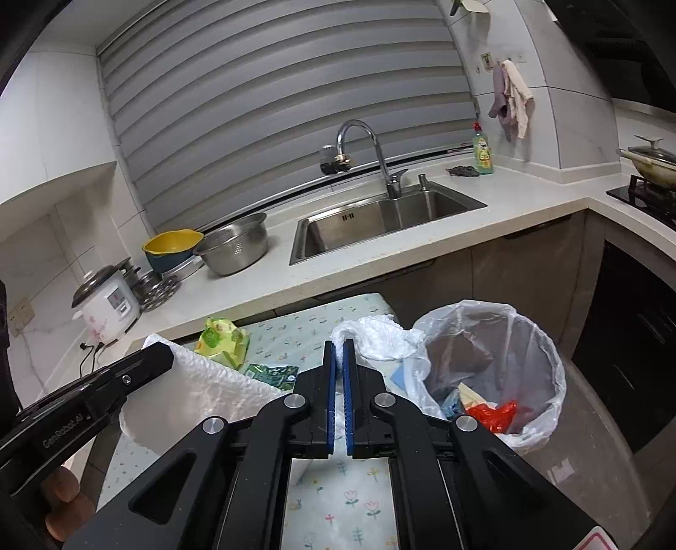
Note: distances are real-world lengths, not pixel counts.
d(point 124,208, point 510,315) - 60.7 inches
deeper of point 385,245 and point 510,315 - Point 385,245
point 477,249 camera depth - 23.0 inches
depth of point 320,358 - 18.0 inches
